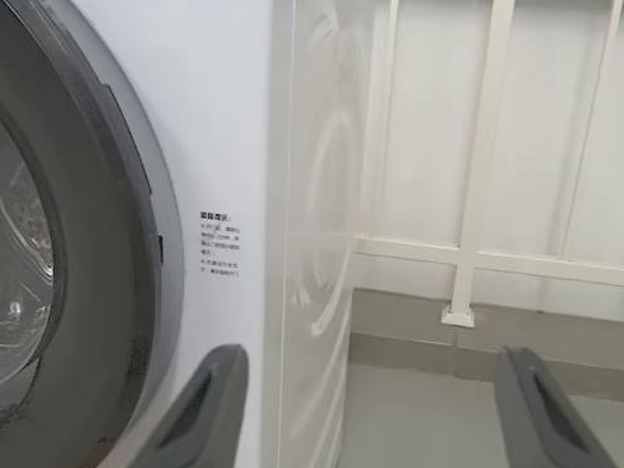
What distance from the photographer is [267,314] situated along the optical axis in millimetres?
477

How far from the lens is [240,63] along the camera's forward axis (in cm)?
42.5

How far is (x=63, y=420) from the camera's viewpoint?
18.95 inches

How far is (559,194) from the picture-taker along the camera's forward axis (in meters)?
1.427

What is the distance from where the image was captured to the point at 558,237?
1.438m

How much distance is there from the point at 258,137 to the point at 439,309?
1.107 metres

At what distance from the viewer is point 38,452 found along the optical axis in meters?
0.492

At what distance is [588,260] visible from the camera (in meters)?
1.368

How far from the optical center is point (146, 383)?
0.449 m

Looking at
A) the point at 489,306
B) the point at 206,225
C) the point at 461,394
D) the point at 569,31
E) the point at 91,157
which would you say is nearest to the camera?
the point at 91,157

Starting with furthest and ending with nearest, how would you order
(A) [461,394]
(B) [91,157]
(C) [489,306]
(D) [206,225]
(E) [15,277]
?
(C) [489,306], (A) [461,394], (E) [15,277], (D) [206,225], (B) [91,157]

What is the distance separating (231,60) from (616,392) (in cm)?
112.1

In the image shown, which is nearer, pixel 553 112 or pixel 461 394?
pixel 461 394

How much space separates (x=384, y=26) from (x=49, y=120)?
110.4 cm

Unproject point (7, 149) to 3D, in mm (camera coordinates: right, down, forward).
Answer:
(-239, -64, 514)

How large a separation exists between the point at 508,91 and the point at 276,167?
1.088 meters

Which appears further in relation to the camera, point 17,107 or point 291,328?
point 291,328

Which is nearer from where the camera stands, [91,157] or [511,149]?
[91,157]

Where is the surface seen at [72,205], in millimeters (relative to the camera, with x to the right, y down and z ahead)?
(-163, -18, 438)

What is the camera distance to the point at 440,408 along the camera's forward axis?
1.160 m

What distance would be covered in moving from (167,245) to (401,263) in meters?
1.117

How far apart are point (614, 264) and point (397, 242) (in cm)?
51.8

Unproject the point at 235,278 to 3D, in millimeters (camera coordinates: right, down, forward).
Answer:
(-57, 33, 463)
